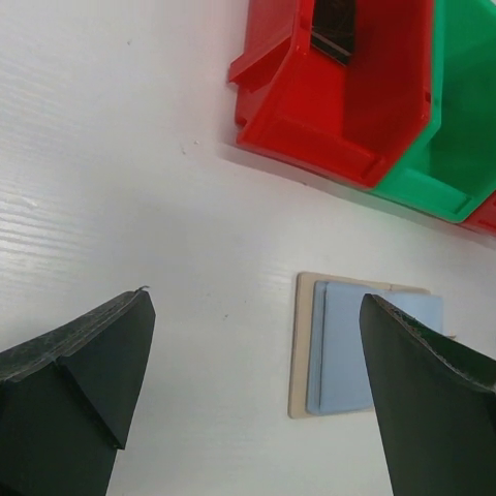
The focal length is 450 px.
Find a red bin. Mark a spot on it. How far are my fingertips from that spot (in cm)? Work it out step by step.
Where the fingertips would meet: pixel (254, 303), depth ≈ 14.9 cm
Red bin: pixel (331, 116), depth ≈ 36.0 cm
Ahead = object depth - fingertip depth = 36.0 - 14.9 = 21.1 cm
Right of the fingertips ≈ 5.5 cm
Down from the fingertips ≈ -12.7 cm
Distance = √(ahead² + right² + down²) = √(21.1² + 5.5² + (-12.7)²) = 25.2 cm
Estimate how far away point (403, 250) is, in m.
0.405
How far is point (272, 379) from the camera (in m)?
0.309
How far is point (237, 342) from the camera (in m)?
0.295
